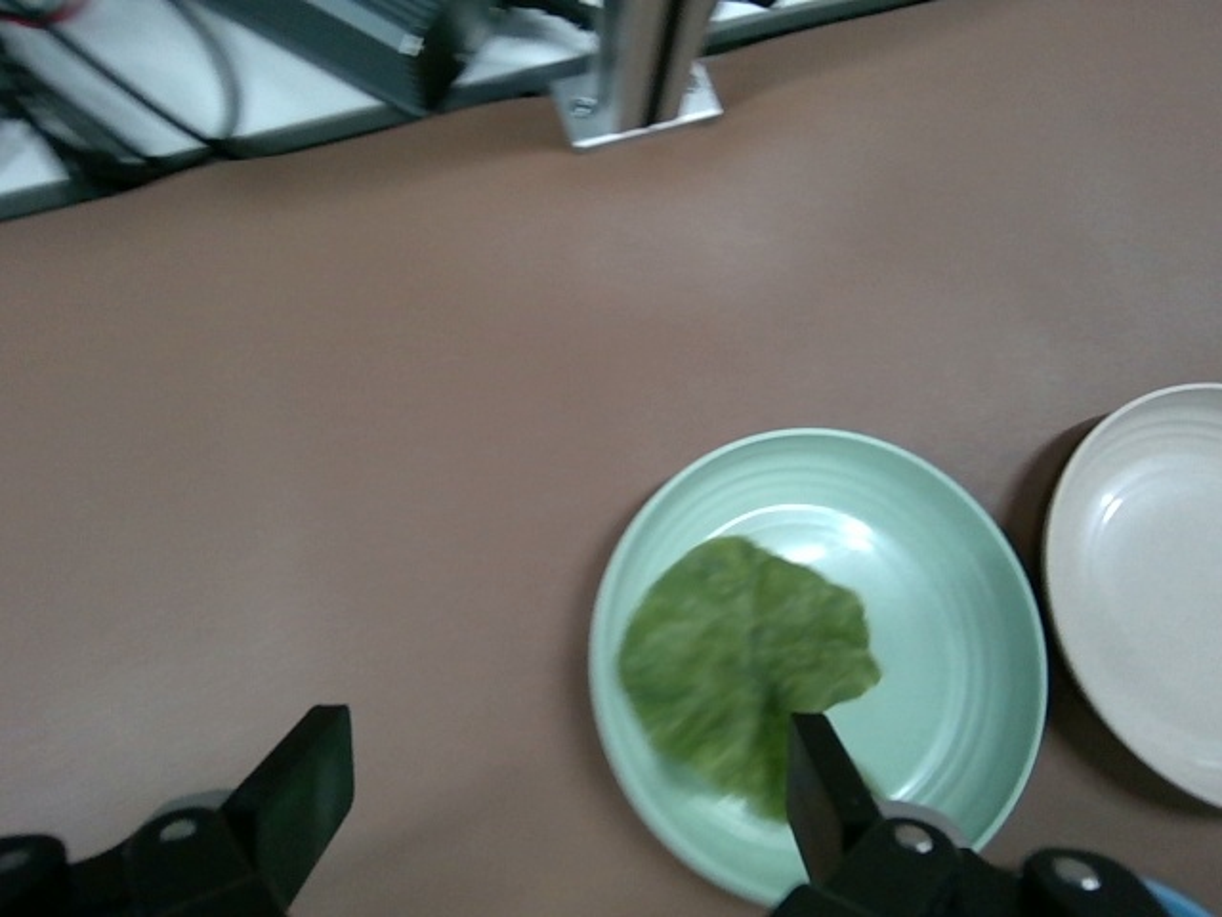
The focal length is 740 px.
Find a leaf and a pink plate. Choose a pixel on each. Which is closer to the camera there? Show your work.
Leaf: at (745, 669), depth ≈ 32.4 cm
Pink plate: at (1146, 574), depth ≈ 36.0 cm
Depths: 32.4 < 36.0
Closer to the camera: leaf
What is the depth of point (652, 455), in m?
0.349
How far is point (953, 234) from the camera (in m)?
0.396
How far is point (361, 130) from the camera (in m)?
0.372
